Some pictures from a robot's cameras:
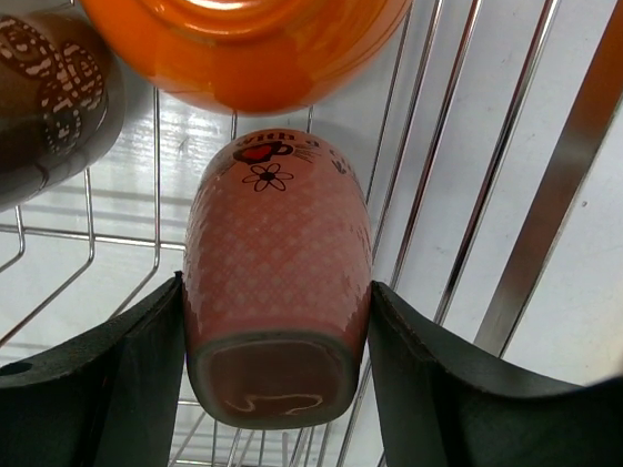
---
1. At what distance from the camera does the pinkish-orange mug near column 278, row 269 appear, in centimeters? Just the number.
11.5
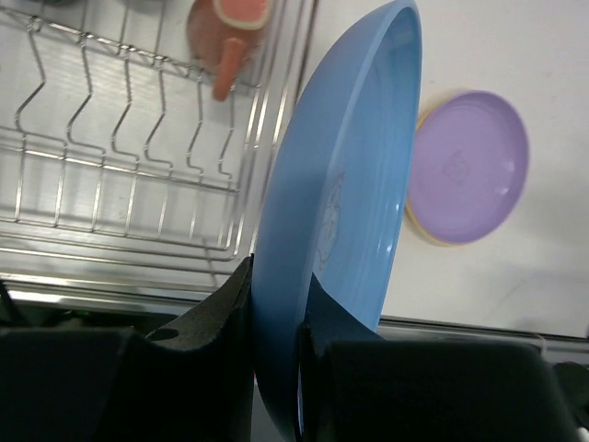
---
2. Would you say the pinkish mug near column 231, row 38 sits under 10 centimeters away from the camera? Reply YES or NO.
NO
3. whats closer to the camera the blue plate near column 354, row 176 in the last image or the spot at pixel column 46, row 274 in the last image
blue plate near column 354, row 176 in the last image
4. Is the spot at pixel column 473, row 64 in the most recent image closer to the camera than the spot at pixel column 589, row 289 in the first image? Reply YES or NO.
NO
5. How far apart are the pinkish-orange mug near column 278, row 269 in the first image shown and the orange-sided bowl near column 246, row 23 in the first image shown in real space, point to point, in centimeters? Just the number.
6.2
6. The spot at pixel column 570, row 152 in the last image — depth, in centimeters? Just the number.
58.4
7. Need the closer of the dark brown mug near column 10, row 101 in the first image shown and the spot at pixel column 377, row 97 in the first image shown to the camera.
dark brown mug near column 10, row 101 in the first image shown
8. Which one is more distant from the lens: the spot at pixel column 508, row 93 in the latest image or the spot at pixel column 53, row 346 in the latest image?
spot at pixel column 508, row 93 in the latest image
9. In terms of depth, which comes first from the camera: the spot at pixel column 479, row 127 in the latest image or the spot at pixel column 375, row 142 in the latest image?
spot at pixel column 375, row 142 in the latest image
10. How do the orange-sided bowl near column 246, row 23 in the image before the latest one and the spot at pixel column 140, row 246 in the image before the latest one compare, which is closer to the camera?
orange-sided bowl near column 246, row 23 in the image before the latest one
